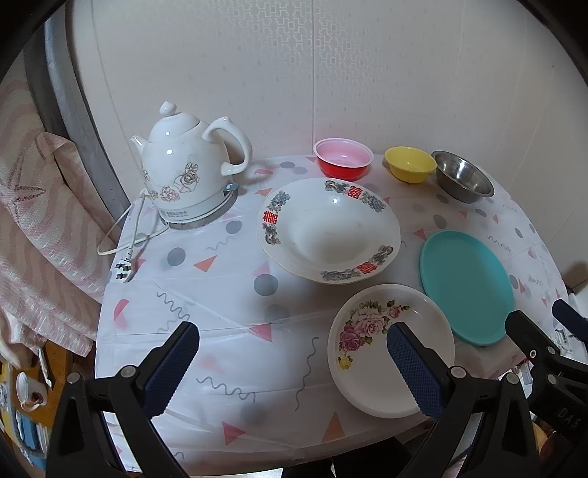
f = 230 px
1. What's the camera's distance to the spot at (x=272, y=165)? Round it. Tell me briefly.
It's 44 cm away.
2. The spot at (x=139, y=220) is further than the spot at (x=253, y=322) by how much? Round it. Tell me briefly.
Roughly 11 cm.
3. Need to know how much deeper the spot at (x=284, y=179) is than the spot at (x=270, y=424). Round it. Tell me briefly.
23 cm.
